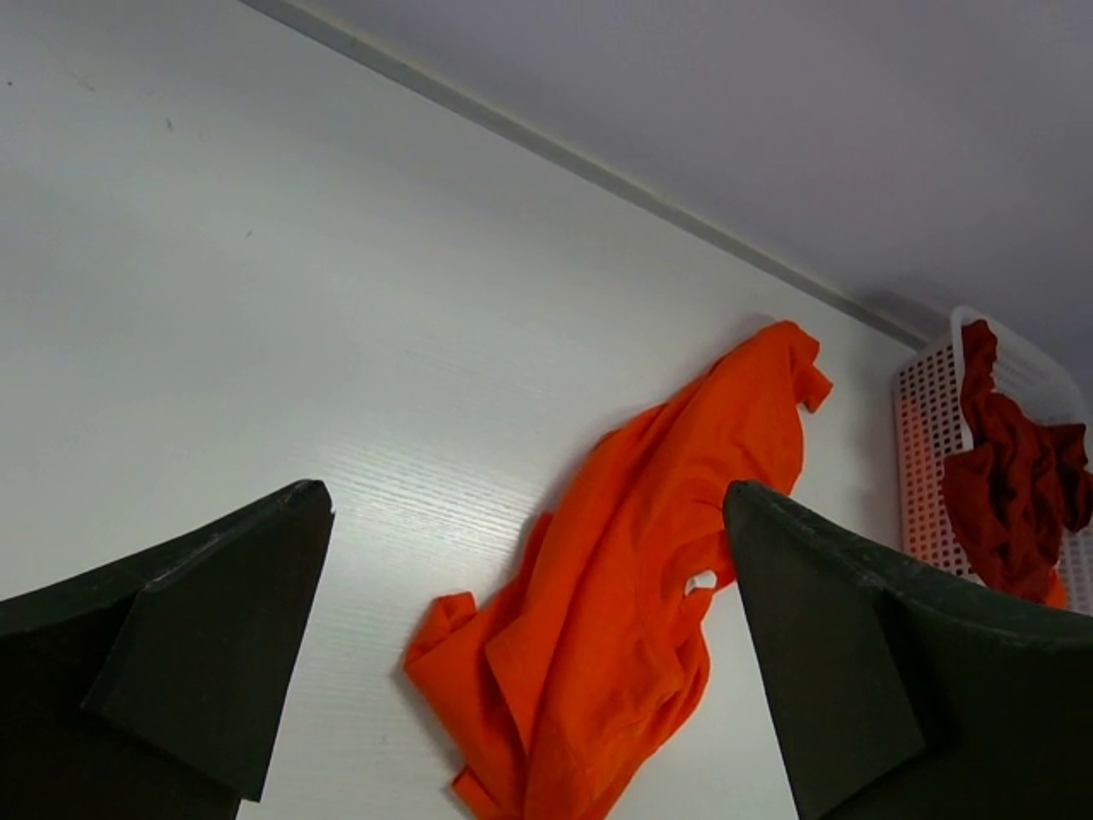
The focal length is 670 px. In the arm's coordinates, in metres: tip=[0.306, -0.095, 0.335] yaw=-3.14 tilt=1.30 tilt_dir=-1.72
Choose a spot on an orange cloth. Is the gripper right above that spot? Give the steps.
Orange cloth: pixel (559, 684)
Spot straight below the gripper: (294, 613)
Offset right in the picture ≈ 0.165 m
Offset up in the picture ≈ -0.040 m
Picture right, in the arm's axes = (cos(yaw), sin(yaw)) = (cos(-3.14), sin(-3.14)) = (-1.000, -0.002)
Picture up, in the arm's axes = (-sin(yaw), cos(yaw)) = (0.002, -1.000)
Move = offset right × picture right + offset up × picture up = 0.165 × (-1.000, -0.002) + (-0.040) × (0.002, -1.000) = (-0.165, 0.040) m
Goal = tip + move = (0.306, -0.095) + (-0.165, 0.040) = (0.141, -0.055) m
Length of the move = √((-0.165)² + 0.040²) = 0.170 m
Lined up (within 0.02 m)? 0.170 ≥ 0.02, so no
